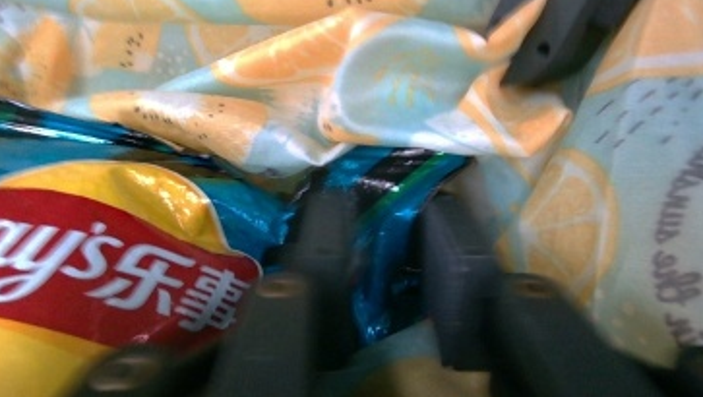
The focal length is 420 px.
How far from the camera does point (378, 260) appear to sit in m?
0.089

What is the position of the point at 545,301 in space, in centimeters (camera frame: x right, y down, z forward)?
(3.0, 1.6, 6.5)

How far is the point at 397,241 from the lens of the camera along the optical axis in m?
0.091

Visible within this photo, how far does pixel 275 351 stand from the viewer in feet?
0.183

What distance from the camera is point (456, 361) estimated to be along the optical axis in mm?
76

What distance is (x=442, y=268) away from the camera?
7.6 centimetres

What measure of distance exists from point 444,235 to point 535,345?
0.089 ft

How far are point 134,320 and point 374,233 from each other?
1.93 inches

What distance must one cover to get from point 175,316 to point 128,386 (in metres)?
0.025

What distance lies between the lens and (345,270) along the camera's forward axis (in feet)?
0.242

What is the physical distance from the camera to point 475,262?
71 millimetres

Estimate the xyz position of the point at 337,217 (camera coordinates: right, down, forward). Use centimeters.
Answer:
(-0.3, 0.4, 8.4)

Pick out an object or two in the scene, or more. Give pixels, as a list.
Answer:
- chip packet (126, 274)

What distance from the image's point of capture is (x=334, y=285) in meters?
0.073
